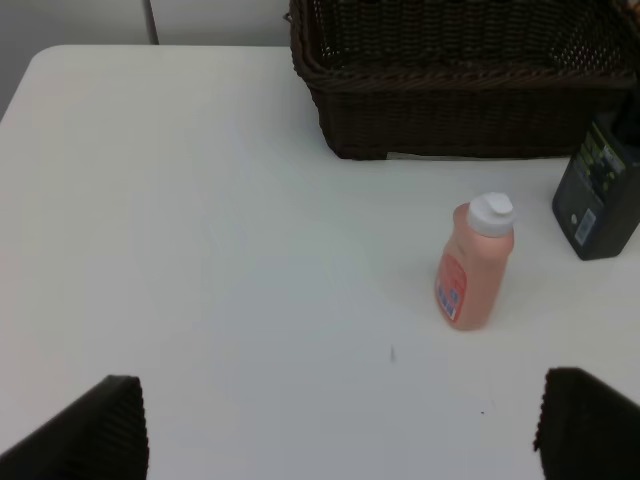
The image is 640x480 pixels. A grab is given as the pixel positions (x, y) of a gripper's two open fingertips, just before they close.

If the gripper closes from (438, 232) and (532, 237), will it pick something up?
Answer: Yes

